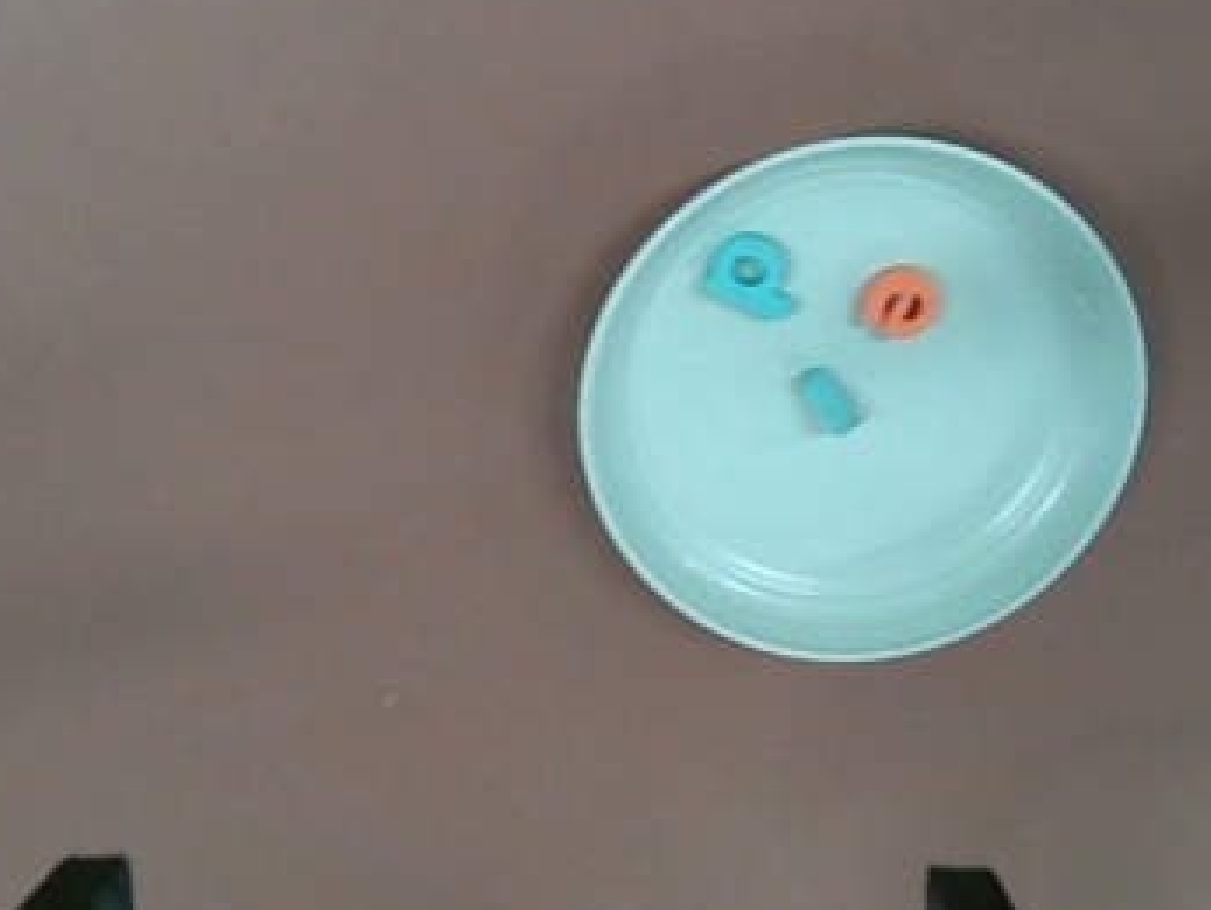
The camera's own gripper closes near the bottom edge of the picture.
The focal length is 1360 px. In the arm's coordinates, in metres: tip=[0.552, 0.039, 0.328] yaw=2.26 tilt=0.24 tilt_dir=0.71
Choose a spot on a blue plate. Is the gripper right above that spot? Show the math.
Blue plate: at (845, 488)
Spot straight below the gripper: (584, 246)
Gap right in the picture ≈ 0.095 m
Gap up in the picture ≈ -0.094 m
Picture right, in the arm's axes = (cos(yaw), sin(yaw)) = (cos(2.26), sin(2.26)) = (-0.636, 0.772)
Picture up, in the arm's axes = (-sin(yaw), cos(yaw)) = (-0.772, -0.636)
Move = gap right × picture right + gap up × picture up = 0.095 × (-0.636, 0.772) + (-0.094) × (-0.772, -0.636) = (0.012, 0.133) m
New position = tip + move = (0.552, 0.039) + (0.012, 0.133) = (0.564, 0.172) m
Length of the move = √(0.012² + 0.133²) = 0.134 m
Lined up (within 0.02 m)? 0.134 ≥ 0.02, so no
